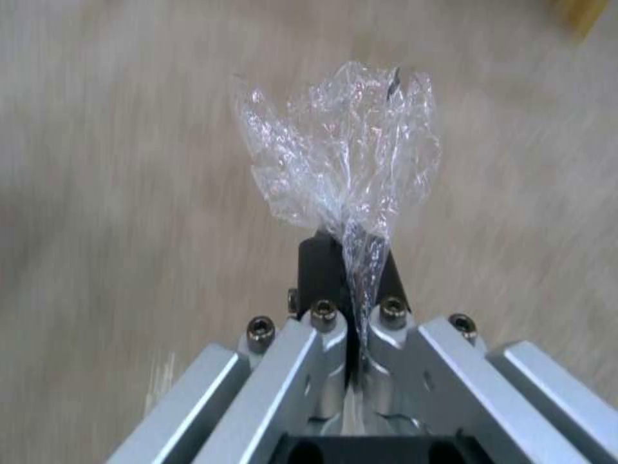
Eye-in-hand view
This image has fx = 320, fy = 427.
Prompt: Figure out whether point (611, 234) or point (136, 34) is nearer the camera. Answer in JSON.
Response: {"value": "point (611, 234)"}

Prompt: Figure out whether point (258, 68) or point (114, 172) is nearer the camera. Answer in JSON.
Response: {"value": "point (114, 172)"}

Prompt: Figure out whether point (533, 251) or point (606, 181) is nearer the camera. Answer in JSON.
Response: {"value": "point (533, 251)"}

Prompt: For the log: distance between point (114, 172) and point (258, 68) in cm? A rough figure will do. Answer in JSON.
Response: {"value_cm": 33}

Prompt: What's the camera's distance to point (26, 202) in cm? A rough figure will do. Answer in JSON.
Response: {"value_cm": 44}

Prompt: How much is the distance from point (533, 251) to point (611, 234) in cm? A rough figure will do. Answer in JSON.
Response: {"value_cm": 19}

